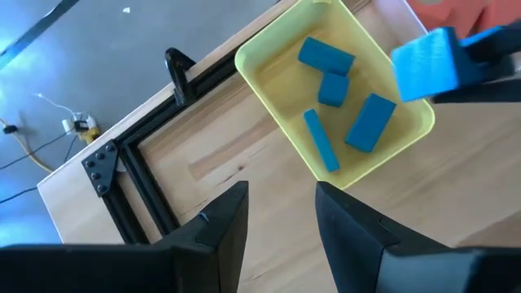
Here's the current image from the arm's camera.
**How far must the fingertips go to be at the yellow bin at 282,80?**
about 24.9 cm

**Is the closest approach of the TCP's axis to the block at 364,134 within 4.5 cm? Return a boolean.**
false

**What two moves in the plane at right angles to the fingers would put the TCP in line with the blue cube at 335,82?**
7.1 cm right and 2.5 cm up

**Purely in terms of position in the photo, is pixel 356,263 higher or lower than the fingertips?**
lower

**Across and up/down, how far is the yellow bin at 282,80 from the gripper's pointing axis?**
1.5 cm right and 2.2 cm up

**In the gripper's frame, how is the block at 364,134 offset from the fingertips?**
10.0 cm right, 2.7 cm down and 17.8 cm forward

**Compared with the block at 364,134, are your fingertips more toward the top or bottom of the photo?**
bottom

